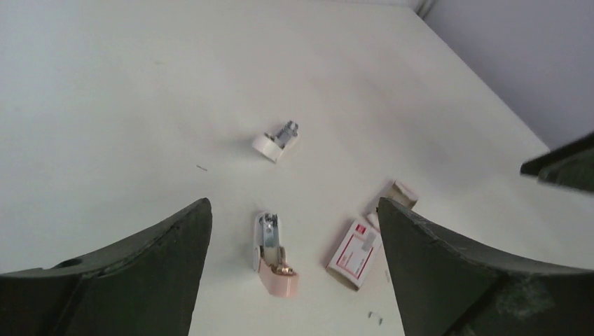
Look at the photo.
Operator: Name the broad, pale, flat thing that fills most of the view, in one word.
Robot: Table
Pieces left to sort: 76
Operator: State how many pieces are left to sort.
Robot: 76 pieces
Operator: Determine the distance from the tray located at (401, 192) to the sleeve located at (356, 253). Measure in mm. Return JSON.
Robot: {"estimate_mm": 123}
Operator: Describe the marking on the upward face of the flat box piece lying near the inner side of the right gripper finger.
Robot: White panel with red edging
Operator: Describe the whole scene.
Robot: Several small box pieces are scattered on a plain white surface, some of them holding grey contents. Two dark gripper fingers reach in from the bottom of the view, and another dark object shows at the right edge.
